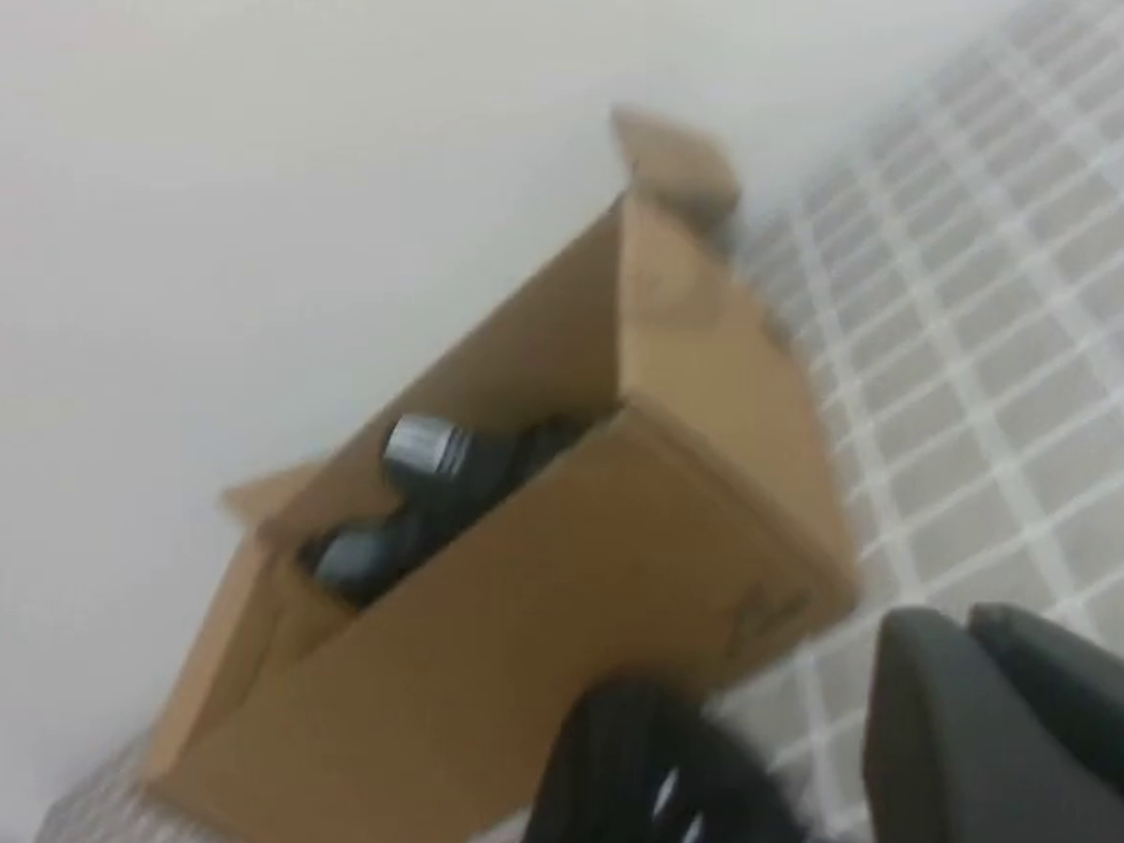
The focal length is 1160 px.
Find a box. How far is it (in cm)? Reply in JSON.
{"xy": [542, 635], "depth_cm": 45.1}
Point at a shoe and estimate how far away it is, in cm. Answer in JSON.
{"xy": [637, 826], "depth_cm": 37.7}
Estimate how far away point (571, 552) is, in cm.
42.4
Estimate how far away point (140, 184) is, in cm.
75.8
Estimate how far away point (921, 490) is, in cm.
46.4
